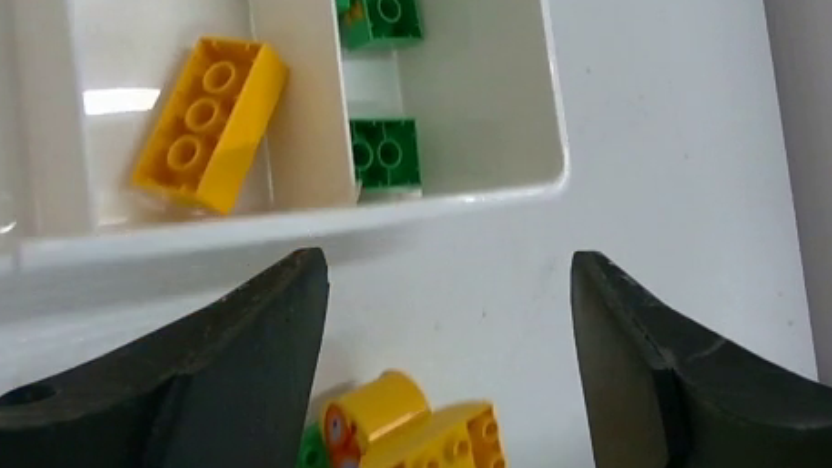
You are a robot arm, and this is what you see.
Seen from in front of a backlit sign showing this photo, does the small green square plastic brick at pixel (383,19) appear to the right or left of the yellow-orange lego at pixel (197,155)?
right
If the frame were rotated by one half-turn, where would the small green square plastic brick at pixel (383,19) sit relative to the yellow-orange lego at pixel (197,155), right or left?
left
